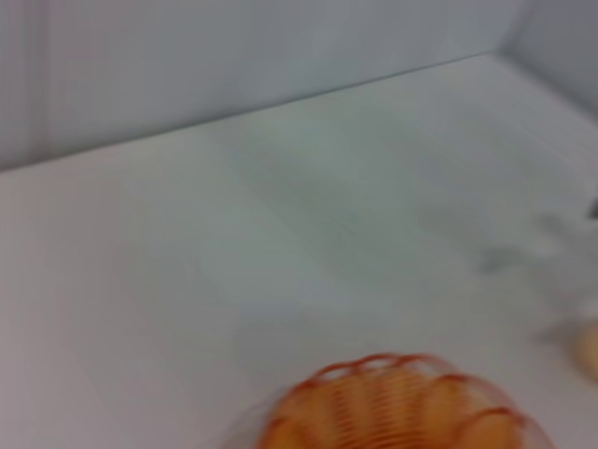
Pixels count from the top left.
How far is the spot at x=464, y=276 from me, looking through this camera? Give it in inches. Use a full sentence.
The distance from the camera to the spot at x=464, y=276 is 19.0 in.

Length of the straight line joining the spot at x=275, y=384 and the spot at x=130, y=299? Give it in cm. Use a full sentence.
The actual distance between the spot at x=275, y=384 and the spot at x=130, y=299 is close to 10.3 cm.

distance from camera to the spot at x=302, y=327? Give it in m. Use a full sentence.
Relative to the camera, the spot at x=302, y=327 sits at a depth of 0.384 m.

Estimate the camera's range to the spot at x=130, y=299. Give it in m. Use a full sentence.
The spot at x=130, y=299 is at a depth of 0.352 m.

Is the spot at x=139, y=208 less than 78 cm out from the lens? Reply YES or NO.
YES.

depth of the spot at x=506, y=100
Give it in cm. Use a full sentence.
In this image, the depth of the spot at x=506, y=100 is roughly 78.6 cm.

